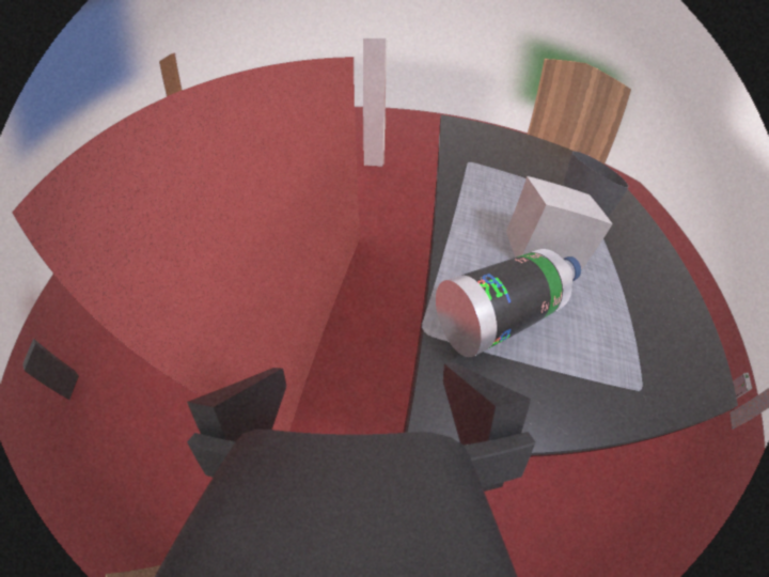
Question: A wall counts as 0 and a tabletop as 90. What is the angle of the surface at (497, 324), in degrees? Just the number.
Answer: 39

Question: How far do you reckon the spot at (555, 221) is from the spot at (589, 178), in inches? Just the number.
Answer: 10.1

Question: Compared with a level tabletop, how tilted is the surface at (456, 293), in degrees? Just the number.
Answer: 90

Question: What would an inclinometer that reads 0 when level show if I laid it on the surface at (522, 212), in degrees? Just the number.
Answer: 90

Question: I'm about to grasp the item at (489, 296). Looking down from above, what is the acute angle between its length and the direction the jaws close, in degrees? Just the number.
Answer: 20

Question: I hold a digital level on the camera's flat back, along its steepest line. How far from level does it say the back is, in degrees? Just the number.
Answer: 39

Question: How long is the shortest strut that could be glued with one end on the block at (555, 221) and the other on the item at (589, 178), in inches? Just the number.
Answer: 5.8

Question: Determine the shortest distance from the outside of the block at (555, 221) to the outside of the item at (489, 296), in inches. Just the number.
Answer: 0.7

